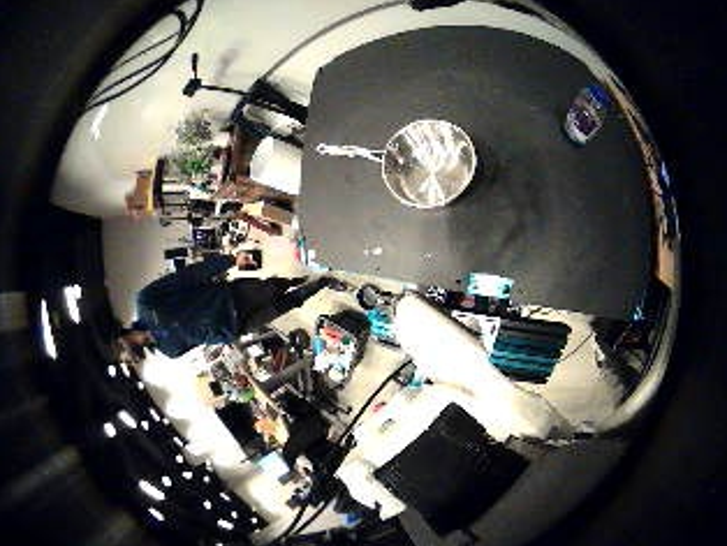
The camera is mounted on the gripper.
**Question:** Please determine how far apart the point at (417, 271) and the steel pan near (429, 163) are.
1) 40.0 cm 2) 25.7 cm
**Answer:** 2

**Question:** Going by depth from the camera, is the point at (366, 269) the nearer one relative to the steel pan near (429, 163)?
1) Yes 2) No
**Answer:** 2

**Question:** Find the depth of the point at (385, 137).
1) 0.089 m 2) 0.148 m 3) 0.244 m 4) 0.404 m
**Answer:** 4

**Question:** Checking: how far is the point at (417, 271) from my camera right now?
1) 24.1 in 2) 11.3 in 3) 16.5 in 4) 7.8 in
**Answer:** 3

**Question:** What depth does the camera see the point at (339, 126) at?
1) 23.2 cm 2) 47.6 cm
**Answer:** 2

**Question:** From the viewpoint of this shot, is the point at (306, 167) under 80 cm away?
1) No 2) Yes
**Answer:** 2

